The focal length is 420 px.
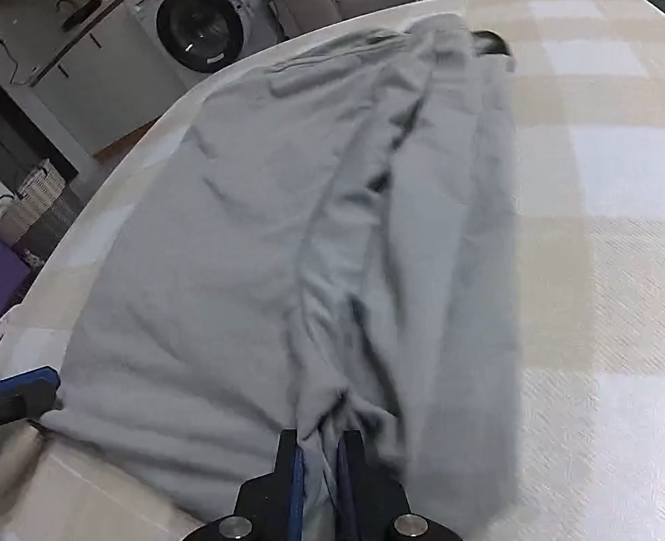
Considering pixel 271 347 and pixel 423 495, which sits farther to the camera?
pixel 271 347

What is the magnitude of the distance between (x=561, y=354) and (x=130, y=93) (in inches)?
110.68

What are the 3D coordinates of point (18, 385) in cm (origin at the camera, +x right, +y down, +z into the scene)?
(-17.7, 5.6, 18.1)

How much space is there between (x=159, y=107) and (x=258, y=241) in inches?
102.34

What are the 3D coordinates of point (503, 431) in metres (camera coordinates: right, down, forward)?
(0.047, 0.042, 0.102)

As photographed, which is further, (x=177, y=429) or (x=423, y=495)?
(x=177, y=429)

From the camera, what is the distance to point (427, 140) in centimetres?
19.1

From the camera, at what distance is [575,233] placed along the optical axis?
0.146 metres

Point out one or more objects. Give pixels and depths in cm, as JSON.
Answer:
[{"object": "washing machine", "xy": [198, 25], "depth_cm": 178.5}]

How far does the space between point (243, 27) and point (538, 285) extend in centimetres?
196.7

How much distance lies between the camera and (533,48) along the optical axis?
0.869ft

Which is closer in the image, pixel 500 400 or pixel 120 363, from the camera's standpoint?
pixel 500 400

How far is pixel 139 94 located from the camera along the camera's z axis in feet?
7.511

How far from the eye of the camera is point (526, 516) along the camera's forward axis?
0.297 feet

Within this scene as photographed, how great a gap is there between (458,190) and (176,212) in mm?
167

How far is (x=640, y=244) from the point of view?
13.0cm

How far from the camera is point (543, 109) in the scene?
0.207 m

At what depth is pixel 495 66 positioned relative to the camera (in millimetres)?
238
